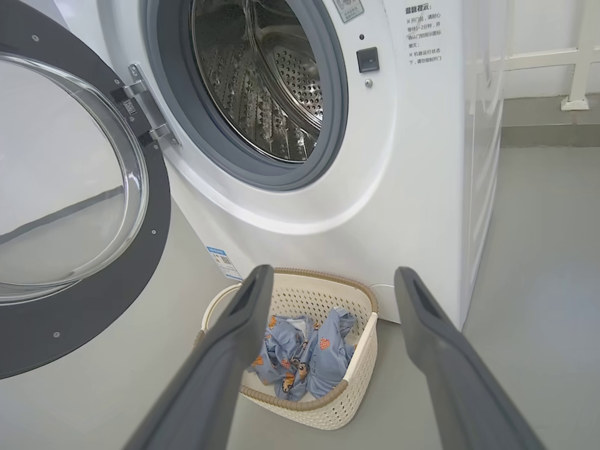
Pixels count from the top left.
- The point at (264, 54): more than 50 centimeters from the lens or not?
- yes
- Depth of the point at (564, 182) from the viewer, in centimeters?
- ~71.7 centimeters
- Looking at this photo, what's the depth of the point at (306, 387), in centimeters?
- ~49.2 centimeters
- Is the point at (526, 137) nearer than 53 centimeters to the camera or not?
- no
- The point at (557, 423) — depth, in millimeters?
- ~359 millimeters
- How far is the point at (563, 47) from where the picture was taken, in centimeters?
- ~78.4 centimeters
